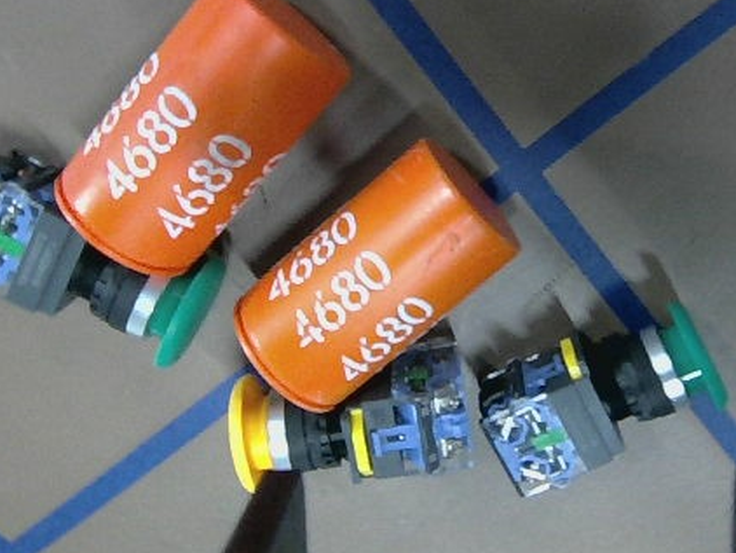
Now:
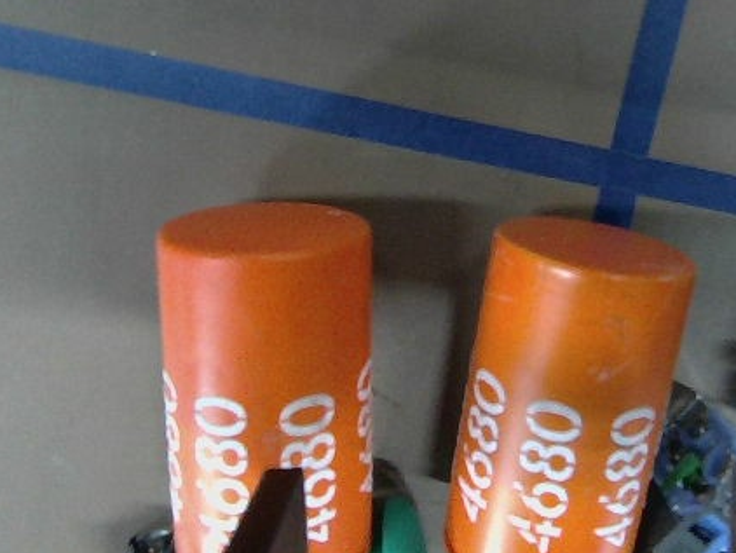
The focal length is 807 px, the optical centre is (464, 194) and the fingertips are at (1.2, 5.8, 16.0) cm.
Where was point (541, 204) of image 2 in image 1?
[456, 149]
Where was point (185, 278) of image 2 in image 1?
[224, 6]
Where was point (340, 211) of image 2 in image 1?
[336, 50]
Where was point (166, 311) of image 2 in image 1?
[191, 16]
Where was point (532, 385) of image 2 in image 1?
[375, 240]
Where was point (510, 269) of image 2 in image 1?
[417, 164]
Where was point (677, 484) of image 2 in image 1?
[404, 378]
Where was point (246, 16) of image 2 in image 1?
out of view
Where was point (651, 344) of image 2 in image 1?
[464, 270]
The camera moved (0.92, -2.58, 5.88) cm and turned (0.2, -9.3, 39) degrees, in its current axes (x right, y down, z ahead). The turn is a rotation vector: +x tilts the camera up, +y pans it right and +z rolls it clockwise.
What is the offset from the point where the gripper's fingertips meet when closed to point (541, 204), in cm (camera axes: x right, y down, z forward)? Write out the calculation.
Match in image 1: (456, 149)
Lens distortion: small
Corrected for the turn = (456, 149) rotated by (-0.2, 9.3, -39) degrees = (552, 123)
Shift in y = 123 - 204 = -81 px
Pixels from centre = 123 - 194 = -71 px
Depth = (focal length * move down - pixels from centre * move ahead) / shift = (807 * (-2.58) - (-71) * 5.88) / (-81) = (-2082.06 - (-417.48)) / (-81) = -1664.58 / (-81) = 20.6 cm
Right of the camera = (x - centre x) * depth / focal length = (541 - 464) * 20.6 / 807 = 2.0 cm
Down from the camera = (y - centre y) * depth / focal length = (204 - 194) * 20.6 / 807 = 0.3 cm
From the fingertips = (right, down, depth) - fingertips = (2.0, 0.3, 20.6) - (1.2, 5.8, 16.0) = (0.8, -5.5, 4.6) cm
Between the fingers? no
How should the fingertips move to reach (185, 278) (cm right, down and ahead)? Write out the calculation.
Match in image 1: (224, 6)
Lens distortion: small
Corrected for the turn = (224, 6) rotated by (-0.2, 9.3, -39) degrees = (292, 160)
Shift in y = 160 - 278 = -118 px
Pixels from centre = 160 - 194 = -34 px
Depth = (focal length * move down - pixels from centre * move ahead) / shift = (807 * (-2.58) - (-34) * 5.88) / (-118) = (-2082.06 - (-199.92)) / (-118) = -1882.14 / (-118) = 16.0 cm
Right of the camera = (x - centre x) * depth / focal length = (185 - 464) * 16.0 / 807 = -5.5 cm
Down from the camera = (y - centre y) * depth / focal length = (278 - 194) * 16.0 / 807 = 1.7 cm
From the fingertips = (right, down, depth) - fingertips = (-5.5, 1.7, 16.0) - (1.2, 5.8, 16.0) = (-6.7, -4.1, 0.0) cm
Between the fingers? no
